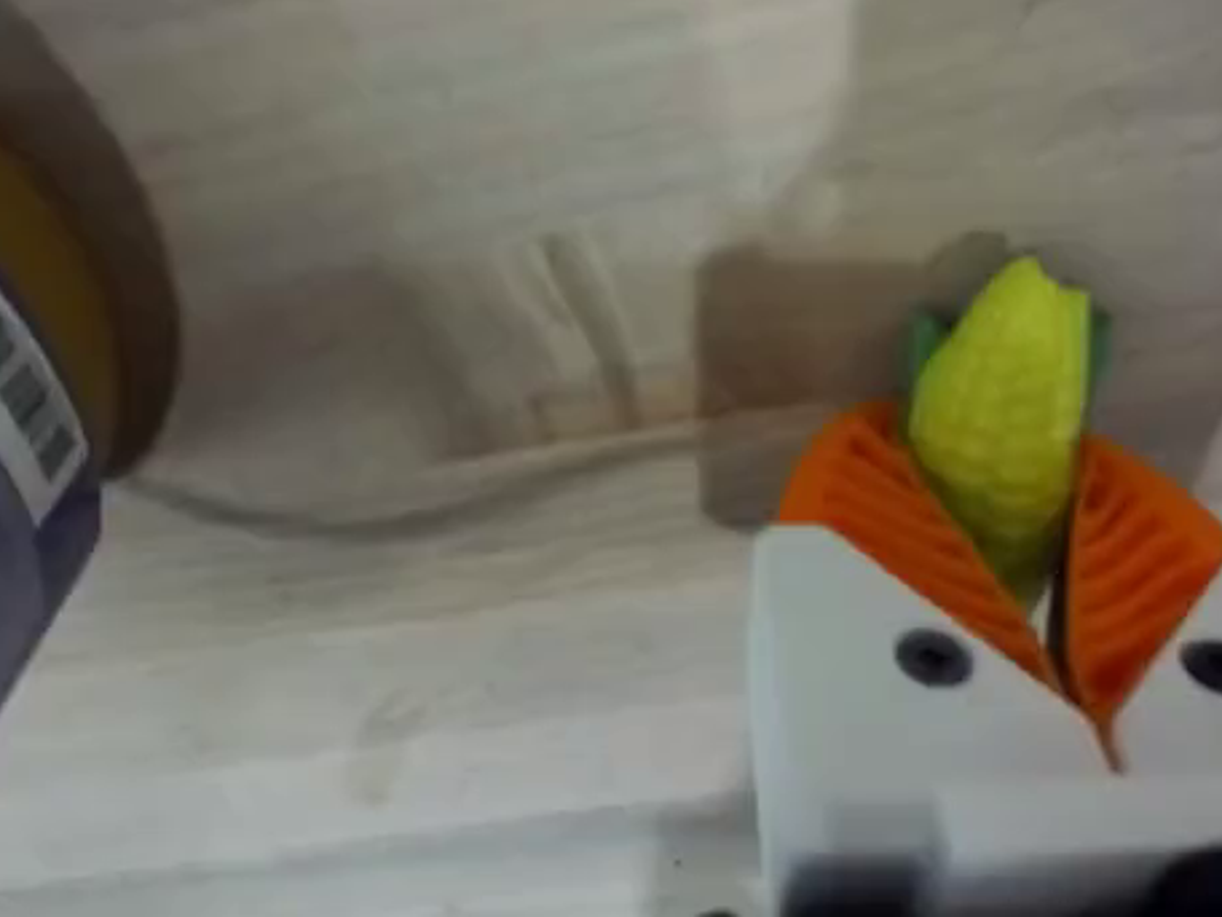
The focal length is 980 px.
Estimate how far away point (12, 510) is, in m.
0.141
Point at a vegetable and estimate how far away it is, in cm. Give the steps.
Pixel: (1006, 419)
Opposite edges: (907, 407), (1077, 444)
Apparent span = √((1077 - 907)² + (444 - 407)²) = 174 px
Actual span ≈ 3.2 cm
Depth = focal length · actual span / apparent span = 980 · 3.2 / 174 = 18.0 cm
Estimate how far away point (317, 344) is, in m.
0.185
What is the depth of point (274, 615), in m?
0.222
